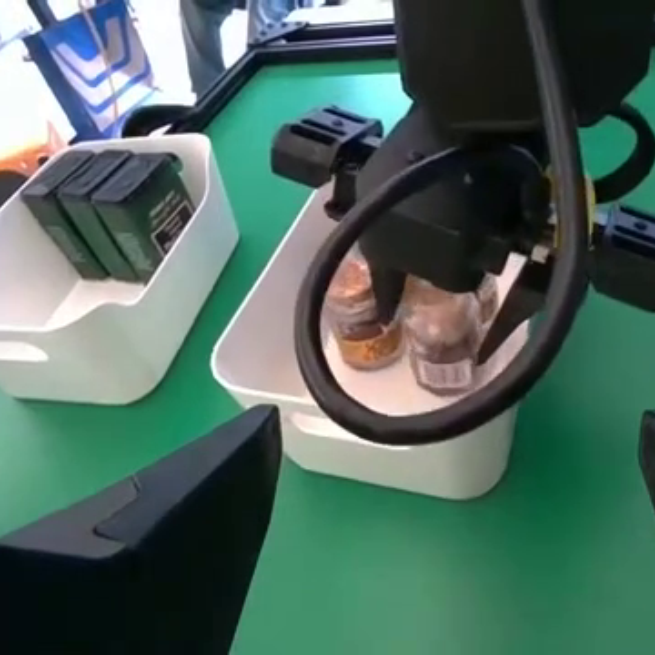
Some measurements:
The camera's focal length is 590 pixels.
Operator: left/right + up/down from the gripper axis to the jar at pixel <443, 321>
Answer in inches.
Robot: right: 0.6 inches, down: 1.6 inches
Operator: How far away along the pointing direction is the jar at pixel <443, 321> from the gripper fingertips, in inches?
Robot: 7.3 inches
